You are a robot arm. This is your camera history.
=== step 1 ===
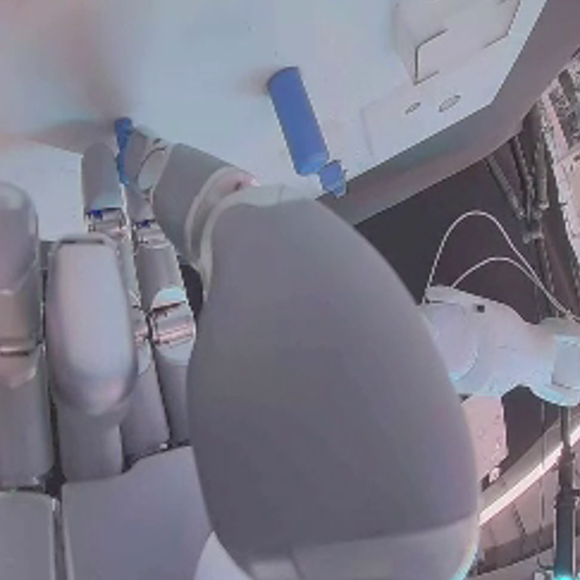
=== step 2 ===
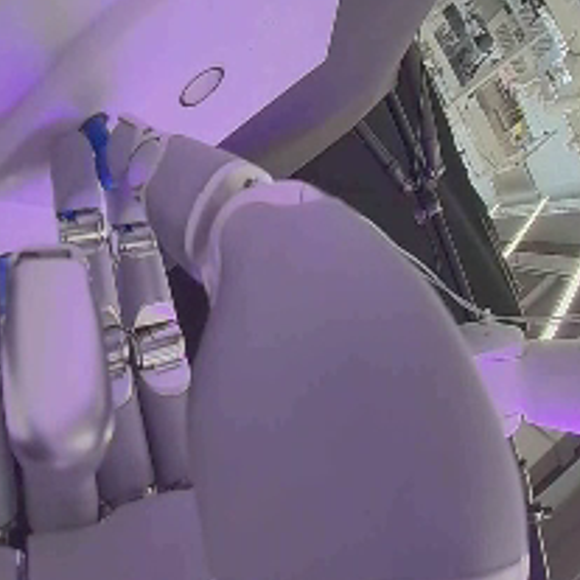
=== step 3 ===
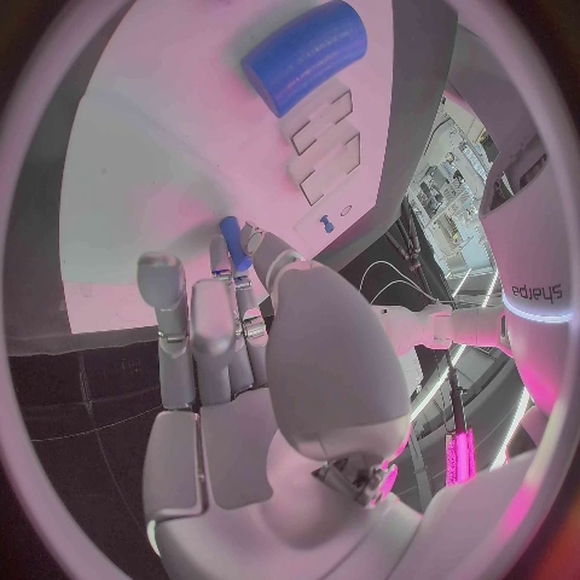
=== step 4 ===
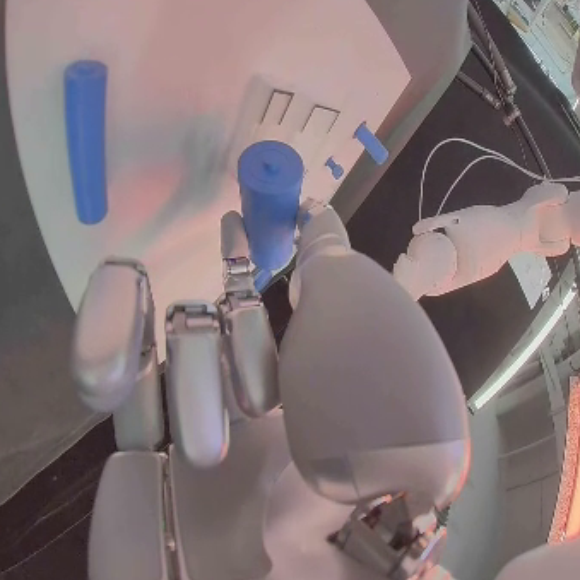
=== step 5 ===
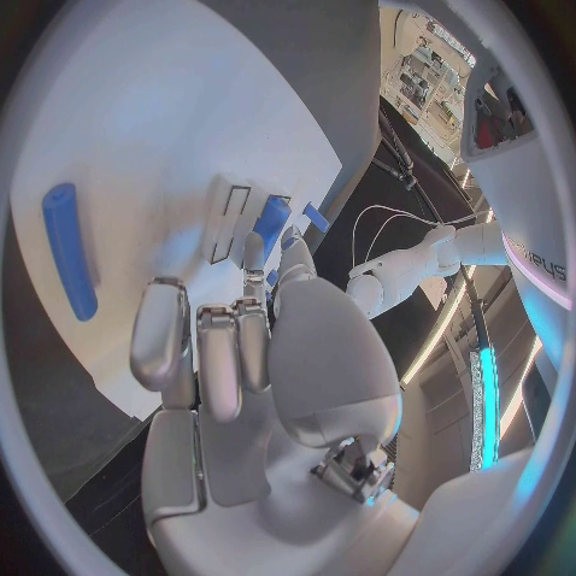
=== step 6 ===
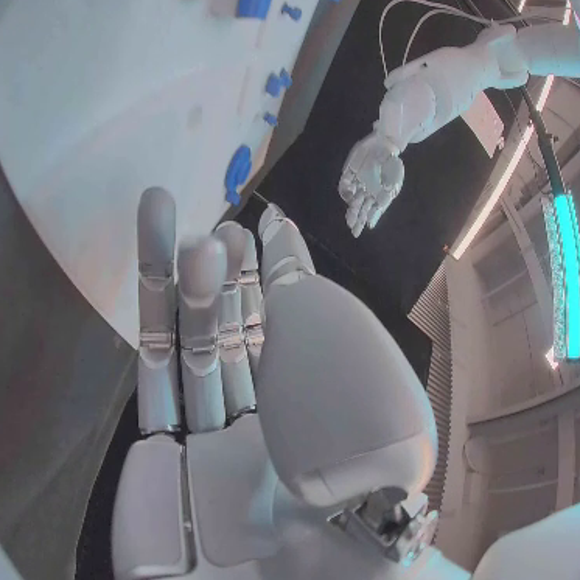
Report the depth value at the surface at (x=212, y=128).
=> 0.180m
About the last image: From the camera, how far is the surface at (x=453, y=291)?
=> 1.849m
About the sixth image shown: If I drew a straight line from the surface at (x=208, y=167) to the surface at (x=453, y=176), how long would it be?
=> 1.168m
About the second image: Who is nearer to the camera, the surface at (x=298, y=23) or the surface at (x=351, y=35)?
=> the surface at (x=298, y=23)
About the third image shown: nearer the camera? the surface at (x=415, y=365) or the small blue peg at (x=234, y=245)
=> the small blue peg at (x=234, y=245)
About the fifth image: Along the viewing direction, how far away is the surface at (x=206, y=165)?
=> 0.074m
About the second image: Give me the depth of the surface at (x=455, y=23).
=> 3.091m
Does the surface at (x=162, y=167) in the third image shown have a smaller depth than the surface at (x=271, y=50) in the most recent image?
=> yes
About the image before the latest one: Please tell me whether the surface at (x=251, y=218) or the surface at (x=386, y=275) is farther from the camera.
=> the surface at (x=386, y=275)
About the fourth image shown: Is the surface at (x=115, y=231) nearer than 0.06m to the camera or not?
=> no
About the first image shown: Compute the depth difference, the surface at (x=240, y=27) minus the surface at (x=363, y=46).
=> -0.043m
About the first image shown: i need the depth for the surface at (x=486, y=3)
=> 0.123m
